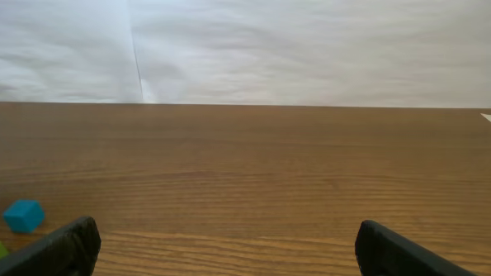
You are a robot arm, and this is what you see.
- the blue cube seen at <23, 216> L/R: left
